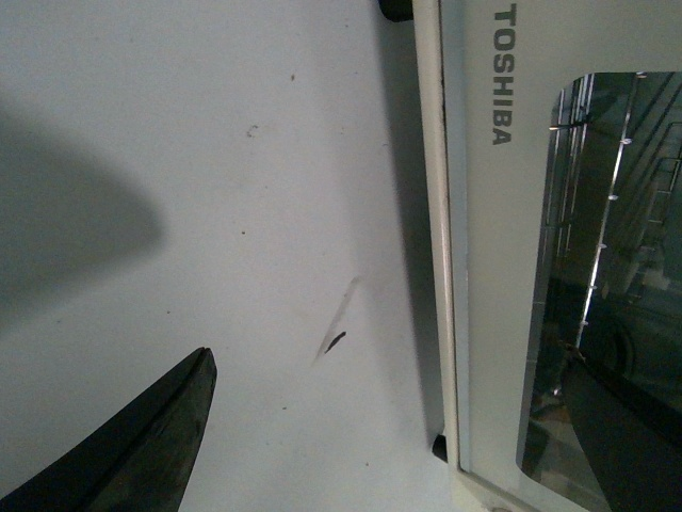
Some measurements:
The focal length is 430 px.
> Range to the point at 21,384? Answer in a sentence.
I'd estimate 89 mm.
> If I'm looking through this camera, how far away is the point at 335,203? Tell me briefly.
About 153 mm from the camera.
> Quick one: depth of the point at 601,386? Tell me briefly.
Roughly 84 mm.
> Estimate depth: the point at 492,111. Tell me briefly.
Roughly 127 mm.
> Looking at this photo, would you say the point at 104,204 is nearer to the camera than the point at 350,28? Reply YES or NO.
YES
> What is the Euclidean distance between the point at 330,428 and the point at 601,386? Tell me briefly.
Roughly 131 mm.
> Compute the depth of the point at 330,428 in camera coordinates. Tell me briefly.
192 mm or so.
